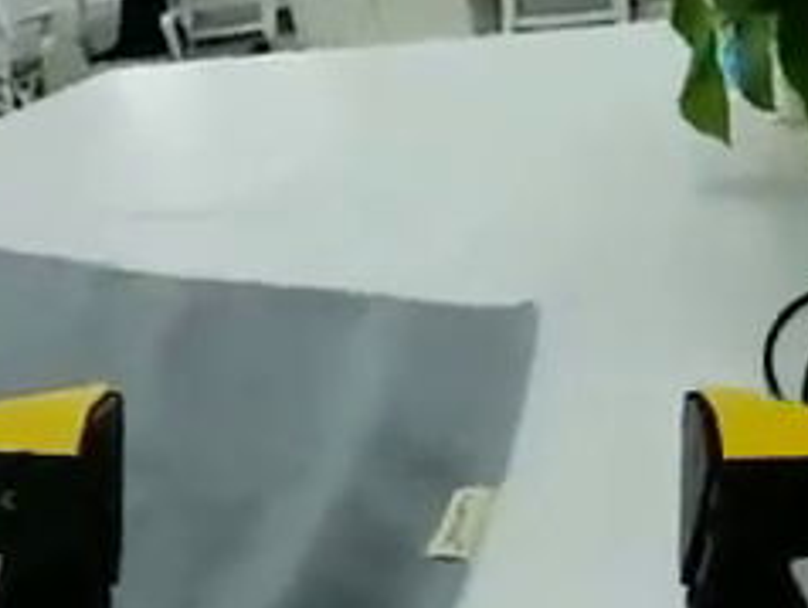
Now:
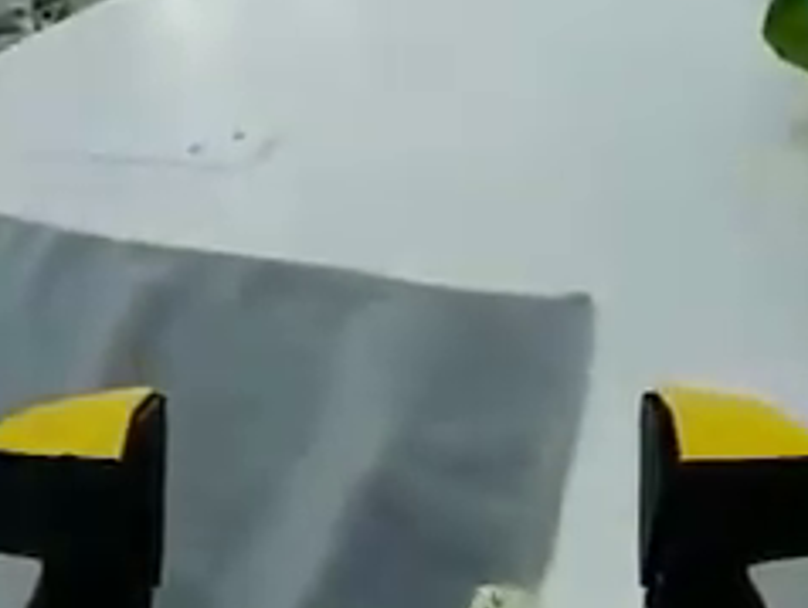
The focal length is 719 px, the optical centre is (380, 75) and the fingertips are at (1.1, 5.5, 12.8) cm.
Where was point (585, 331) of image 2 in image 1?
[531, 329]
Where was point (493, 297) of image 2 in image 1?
[456, 306]
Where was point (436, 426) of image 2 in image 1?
[407, 401]
